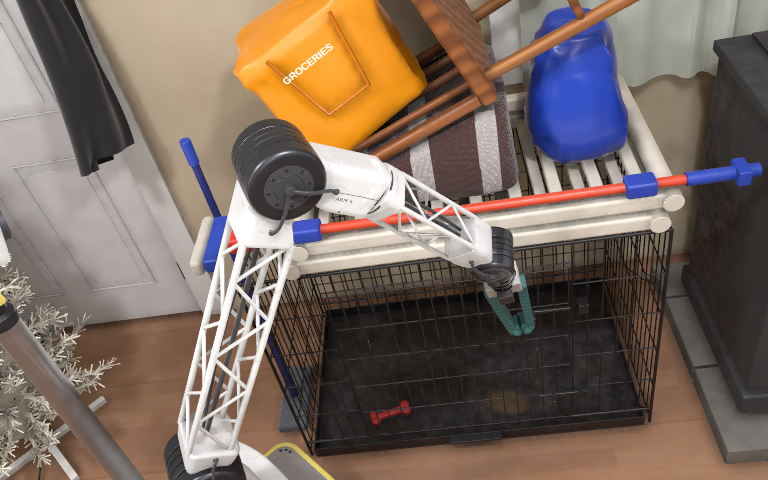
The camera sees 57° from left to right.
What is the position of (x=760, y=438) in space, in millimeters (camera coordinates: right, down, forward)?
(1056, 557, 1998)

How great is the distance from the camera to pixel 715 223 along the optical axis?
2065mm

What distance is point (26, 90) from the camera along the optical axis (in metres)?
2.210

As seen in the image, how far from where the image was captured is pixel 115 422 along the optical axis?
2543 mm

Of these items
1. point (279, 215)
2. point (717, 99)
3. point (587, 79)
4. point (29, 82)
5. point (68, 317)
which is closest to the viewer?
point (279, 215)

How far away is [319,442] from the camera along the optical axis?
88.40 inches

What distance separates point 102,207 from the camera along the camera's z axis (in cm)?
252.0

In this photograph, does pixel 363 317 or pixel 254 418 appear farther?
pixel 363 317

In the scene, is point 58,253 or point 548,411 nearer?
point 548,411

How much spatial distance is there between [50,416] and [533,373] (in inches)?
60.35

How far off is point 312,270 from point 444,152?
43.2 centimetres

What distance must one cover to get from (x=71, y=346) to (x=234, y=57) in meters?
1.268

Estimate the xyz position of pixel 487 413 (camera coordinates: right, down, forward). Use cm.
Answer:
(33.2, 55.7, 228.6)

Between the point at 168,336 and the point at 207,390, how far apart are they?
1637 millimetres

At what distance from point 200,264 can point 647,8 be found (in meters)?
1.374

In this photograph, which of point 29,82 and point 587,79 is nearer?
point 587,79

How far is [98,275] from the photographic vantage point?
274.3 cm

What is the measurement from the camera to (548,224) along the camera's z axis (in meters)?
1.679

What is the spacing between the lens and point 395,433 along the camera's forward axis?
2.201 metres

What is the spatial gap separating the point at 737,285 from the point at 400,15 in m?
1.207

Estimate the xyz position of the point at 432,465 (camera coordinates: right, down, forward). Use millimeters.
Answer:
(149, 695, 2194)

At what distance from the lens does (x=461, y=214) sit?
1.663m

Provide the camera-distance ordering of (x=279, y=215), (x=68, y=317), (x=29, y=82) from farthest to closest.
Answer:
(x=68, y=317) > (x=29, y=82) > (x=279, y=215)
